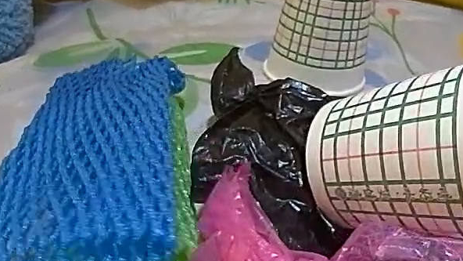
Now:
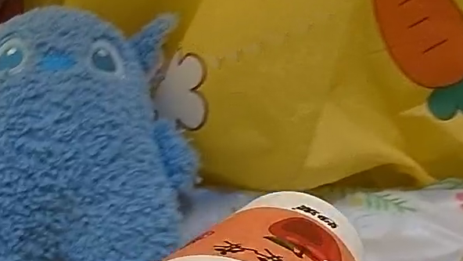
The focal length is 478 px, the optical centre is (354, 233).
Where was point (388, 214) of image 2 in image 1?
[236, 7]
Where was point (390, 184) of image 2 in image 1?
out of view
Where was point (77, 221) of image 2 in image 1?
out of view
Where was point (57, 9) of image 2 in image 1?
out of view
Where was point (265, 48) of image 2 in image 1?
out of view
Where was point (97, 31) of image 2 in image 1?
out of view
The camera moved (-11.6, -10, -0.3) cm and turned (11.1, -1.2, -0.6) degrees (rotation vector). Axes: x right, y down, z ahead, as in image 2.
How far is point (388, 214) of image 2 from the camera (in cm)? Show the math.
Match in image 1: (236, 7)
Lens distortion: too large to triangulate
Estimated depth ≈ 39.1 cm
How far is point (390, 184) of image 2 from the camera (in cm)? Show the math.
Match in image 1: out of view, so can't triangulate
Estimated depth ≈ 43.0 cm
